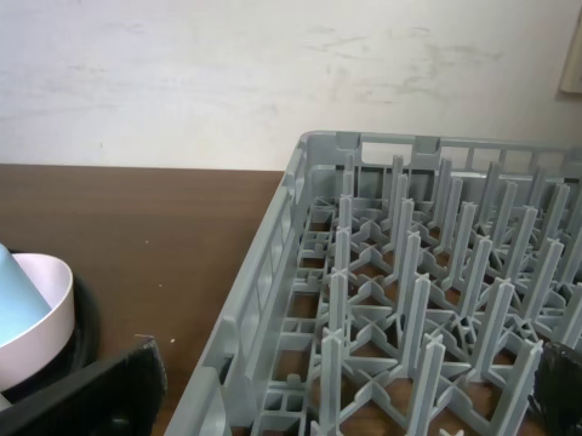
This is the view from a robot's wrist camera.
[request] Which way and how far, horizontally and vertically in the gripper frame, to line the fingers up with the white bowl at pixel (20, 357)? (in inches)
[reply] 8.8 in to the left, 4.9 in down
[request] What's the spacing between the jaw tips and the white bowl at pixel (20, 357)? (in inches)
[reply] Approx. 11.3 in
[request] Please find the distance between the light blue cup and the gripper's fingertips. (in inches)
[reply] Approx. 11.2 in
